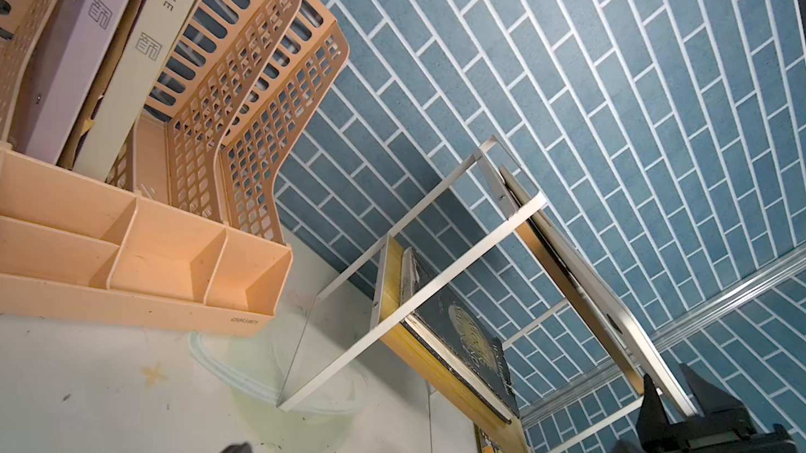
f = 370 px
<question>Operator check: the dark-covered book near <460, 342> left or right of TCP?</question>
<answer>right</answer>
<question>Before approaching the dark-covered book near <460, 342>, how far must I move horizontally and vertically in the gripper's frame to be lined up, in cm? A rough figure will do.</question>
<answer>It's 4 cm to the right and 23 cm down.</answer>
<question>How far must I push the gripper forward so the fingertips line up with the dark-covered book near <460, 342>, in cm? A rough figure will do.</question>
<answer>Still 28 cm.</answer>
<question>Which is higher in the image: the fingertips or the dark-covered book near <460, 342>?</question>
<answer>In the image, the dark-covered book near <460, 342> appears higher than the fingertips.</answer>
